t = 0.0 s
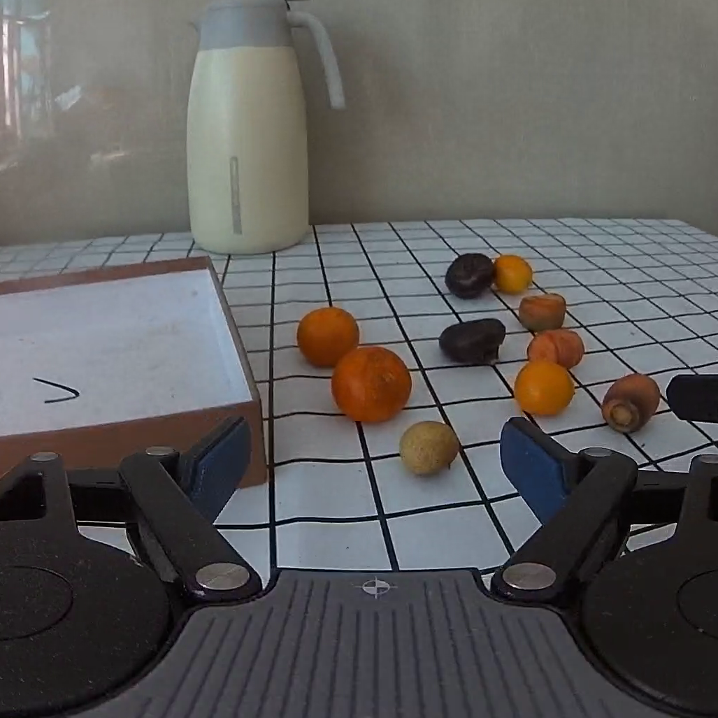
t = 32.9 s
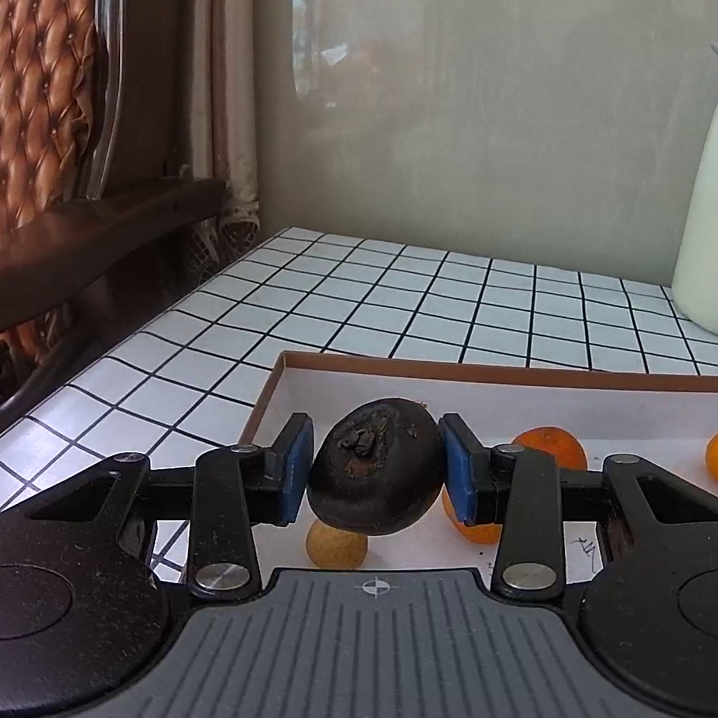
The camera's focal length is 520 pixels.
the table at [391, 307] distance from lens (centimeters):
44.0
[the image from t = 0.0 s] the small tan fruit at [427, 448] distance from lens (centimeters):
23.0
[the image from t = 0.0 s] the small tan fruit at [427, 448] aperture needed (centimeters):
2.8
